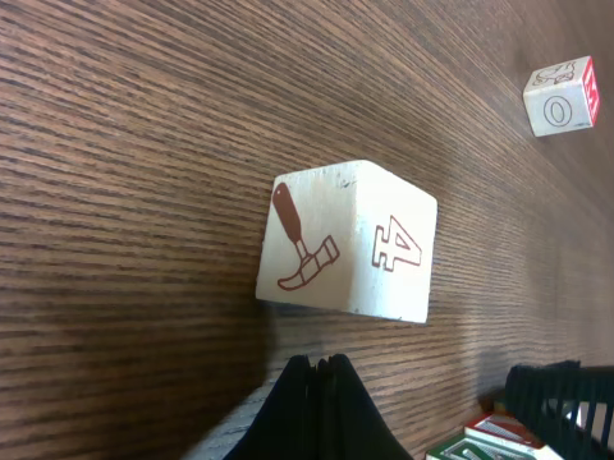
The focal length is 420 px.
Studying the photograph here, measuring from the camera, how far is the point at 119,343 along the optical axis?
0.255 feet

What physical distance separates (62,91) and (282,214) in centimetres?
4.8

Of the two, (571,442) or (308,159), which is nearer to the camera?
(308,159)

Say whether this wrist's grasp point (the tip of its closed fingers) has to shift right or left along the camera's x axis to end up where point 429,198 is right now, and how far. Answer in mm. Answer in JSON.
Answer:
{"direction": "right", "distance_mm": 27}

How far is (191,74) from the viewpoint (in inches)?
3.54

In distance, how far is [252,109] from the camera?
10.1 cm

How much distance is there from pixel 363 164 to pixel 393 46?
0.081 metres

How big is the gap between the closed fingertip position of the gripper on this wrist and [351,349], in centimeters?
2.9

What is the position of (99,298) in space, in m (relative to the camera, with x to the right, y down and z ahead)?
(-0.037, 0.012, 0.076)

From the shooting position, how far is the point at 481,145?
19.1 cm

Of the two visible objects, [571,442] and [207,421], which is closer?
[207,421]

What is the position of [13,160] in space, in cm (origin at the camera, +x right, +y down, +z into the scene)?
(-4.7, -1.1, 6.8)

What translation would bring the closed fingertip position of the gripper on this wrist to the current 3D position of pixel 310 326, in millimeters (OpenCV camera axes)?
(-2, -8, 16)

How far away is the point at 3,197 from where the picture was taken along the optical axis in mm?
67

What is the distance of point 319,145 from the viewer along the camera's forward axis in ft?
0.381

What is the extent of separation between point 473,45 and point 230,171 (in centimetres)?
15.1

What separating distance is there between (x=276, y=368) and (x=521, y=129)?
0.657 feet

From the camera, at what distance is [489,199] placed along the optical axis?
19.5 centimetres

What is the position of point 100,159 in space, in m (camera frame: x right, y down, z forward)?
(-0.038, -0.013, 0.077)

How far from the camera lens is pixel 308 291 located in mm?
85

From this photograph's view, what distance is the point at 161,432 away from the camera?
0.271ft

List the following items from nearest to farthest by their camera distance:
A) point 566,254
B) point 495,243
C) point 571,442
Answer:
point 571,442
point 495,243
point 566,254

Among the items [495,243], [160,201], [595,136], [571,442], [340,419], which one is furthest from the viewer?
[595,136]

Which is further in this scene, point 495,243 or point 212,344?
point 495,243

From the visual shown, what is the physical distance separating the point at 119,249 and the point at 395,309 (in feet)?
0.184

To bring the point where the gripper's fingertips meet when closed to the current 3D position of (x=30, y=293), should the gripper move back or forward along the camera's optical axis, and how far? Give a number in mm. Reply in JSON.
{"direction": "back", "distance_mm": 26}

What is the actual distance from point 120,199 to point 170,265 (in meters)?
0.016
